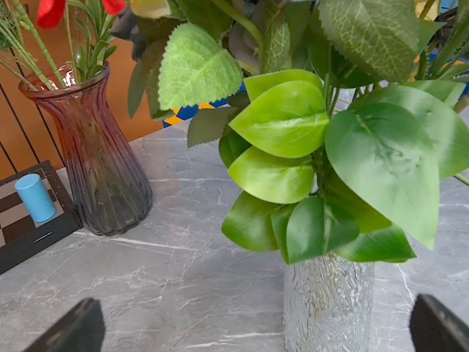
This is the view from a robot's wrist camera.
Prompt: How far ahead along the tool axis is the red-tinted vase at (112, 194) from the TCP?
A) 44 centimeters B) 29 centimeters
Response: B

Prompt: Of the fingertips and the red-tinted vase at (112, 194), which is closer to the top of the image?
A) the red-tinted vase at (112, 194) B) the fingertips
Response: A

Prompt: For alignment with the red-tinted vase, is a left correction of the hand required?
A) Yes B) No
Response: A

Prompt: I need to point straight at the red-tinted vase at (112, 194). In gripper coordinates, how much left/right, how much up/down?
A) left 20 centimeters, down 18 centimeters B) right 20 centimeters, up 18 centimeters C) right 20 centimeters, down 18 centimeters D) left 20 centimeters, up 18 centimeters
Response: A

